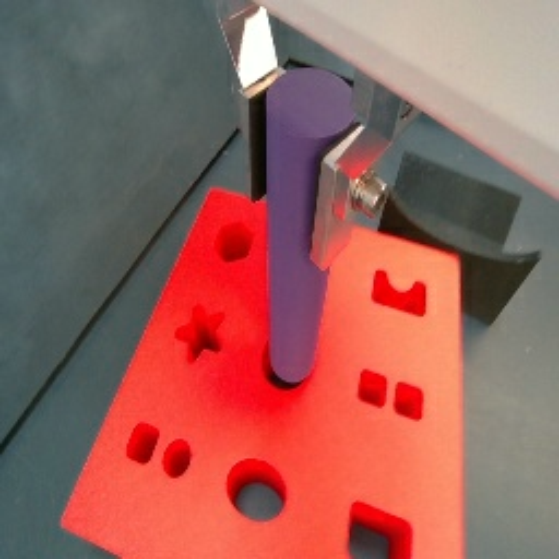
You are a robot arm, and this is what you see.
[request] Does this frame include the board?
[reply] yes
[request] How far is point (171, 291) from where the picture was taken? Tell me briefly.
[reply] Its depth is about 27.5 centimetres.
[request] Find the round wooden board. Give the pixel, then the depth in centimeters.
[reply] I can't tell, because I don't see any round wooden board.
